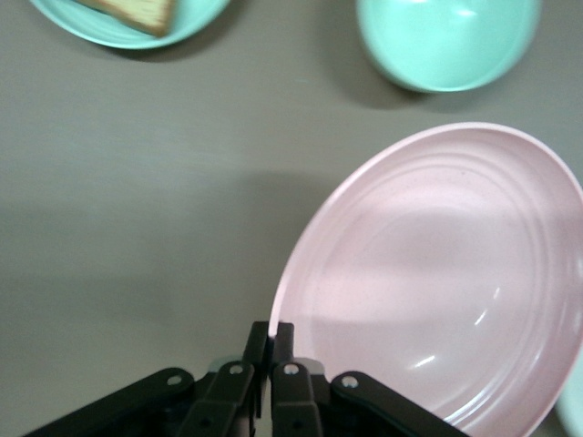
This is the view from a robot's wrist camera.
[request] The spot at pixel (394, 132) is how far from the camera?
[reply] I'd estimate 32.7 cm.
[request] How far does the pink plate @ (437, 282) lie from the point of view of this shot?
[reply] 18.4 cm, roughly.
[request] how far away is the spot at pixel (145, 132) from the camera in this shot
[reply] 31.9 cm, roughly.
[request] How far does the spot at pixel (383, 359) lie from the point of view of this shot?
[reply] Around 18.8 cm.
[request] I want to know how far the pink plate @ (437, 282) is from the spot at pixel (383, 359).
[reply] Somewhere around 5.0 cm.
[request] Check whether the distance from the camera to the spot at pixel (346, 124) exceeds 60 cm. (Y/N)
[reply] N.
